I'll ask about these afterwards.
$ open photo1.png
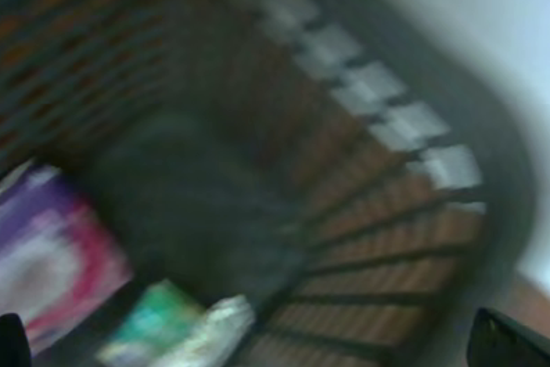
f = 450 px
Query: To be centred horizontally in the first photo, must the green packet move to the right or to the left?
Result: right
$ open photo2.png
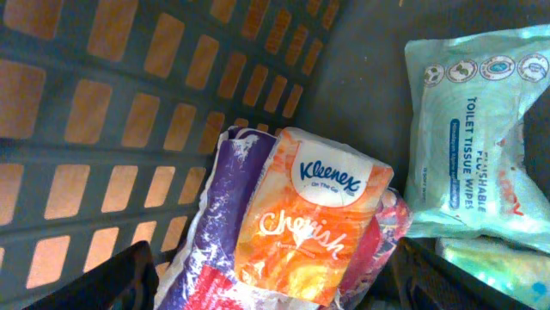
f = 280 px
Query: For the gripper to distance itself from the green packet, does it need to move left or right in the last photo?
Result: left
